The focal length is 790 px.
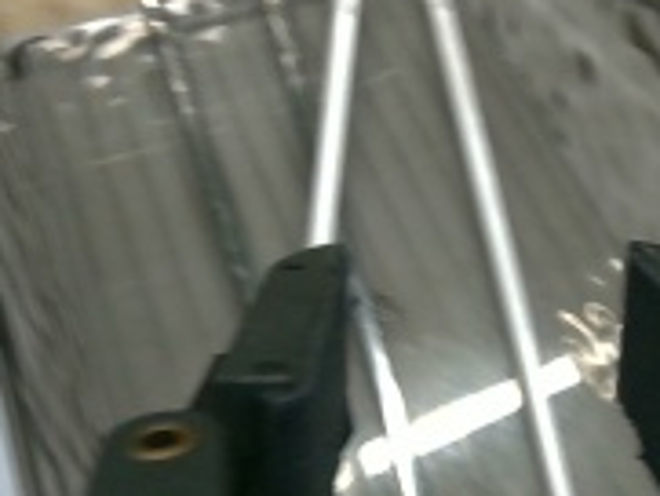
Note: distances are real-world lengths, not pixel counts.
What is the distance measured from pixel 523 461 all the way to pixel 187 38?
16.8 centimetres

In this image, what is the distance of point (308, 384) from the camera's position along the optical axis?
0.244ft

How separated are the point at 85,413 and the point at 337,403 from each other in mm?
115

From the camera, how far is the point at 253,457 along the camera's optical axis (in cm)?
7.4

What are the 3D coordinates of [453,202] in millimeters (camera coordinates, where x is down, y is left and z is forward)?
(-13, -37, 231)

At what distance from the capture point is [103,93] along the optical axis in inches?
9.96

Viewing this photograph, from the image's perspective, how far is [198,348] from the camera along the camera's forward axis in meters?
0.211

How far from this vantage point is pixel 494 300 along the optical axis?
215mm

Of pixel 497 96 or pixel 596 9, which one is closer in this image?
pixel 596 9

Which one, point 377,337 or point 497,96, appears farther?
point 497,96

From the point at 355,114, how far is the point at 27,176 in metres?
0.094

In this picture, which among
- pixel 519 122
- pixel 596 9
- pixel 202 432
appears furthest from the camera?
pixel 519 122

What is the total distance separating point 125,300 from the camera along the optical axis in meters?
0.218

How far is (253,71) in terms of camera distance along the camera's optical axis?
256mm

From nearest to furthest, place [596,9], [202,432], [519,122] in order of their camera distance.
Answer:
1. [202,432]
2. [596,9]
3. [519,122]

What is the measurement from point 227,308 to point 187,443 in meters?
0.148

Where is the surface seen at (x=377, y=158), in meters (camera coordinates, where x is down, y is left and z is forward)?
(-0.027, -0.015, 0.239)

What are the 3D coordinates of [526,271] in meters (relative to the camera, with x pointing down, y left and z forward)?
(0.007, -0.056, 0.220)

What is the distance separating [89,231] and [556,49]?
142mm

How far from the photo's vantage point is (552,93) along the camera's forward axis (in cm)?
23.5

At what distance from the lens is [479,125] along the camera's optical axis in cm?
24.3

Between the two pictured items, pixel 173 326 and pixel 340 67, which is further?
pixel 340 67

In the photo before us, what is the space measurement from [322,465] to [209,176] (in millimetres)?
167
